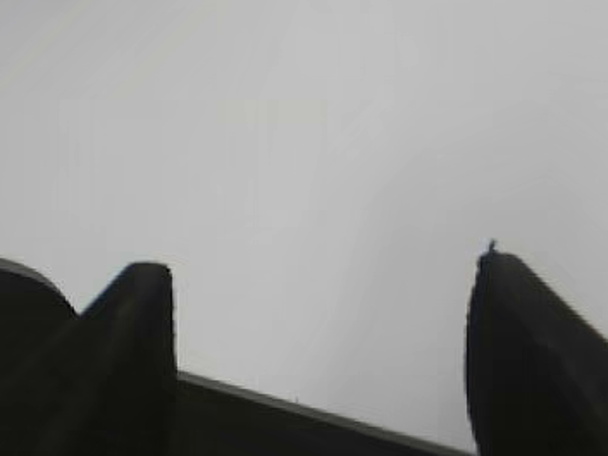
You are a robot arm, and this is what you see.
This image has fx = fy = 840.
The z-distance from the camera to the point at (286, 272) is 34.2 centimetres.
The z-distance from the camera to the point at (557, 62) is 37.7 centimetres.
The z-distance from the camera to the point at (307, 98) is 37.5 centimetres.
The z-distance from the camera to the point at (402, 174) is 35.7 centimetres.
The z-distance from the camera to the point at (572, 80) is 37.3 centimetres.
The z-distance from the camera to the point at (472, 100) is 37.0 centimetres.
